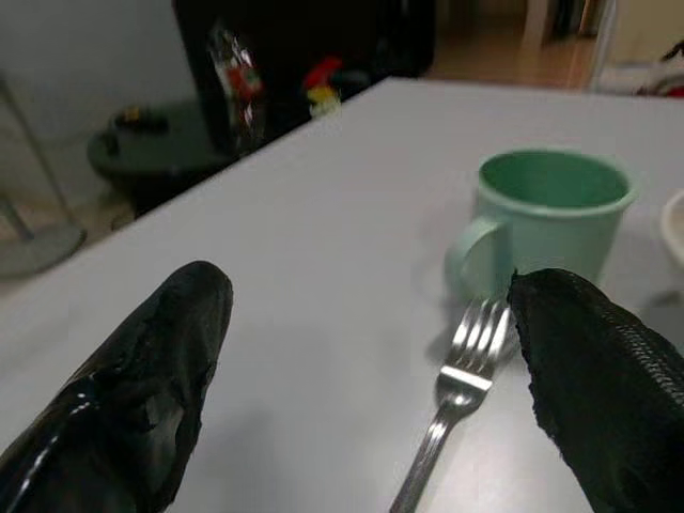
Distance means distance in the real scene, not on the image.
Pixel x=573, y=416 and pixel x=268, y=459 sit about 0.163 metres from each other.
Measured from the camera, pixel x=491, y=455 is 0.193 metres away.
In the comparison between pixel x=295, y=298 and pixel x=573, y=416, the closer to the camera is pixel x=573, y=416.
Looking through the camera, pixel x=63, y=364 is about 0.260 metres away.
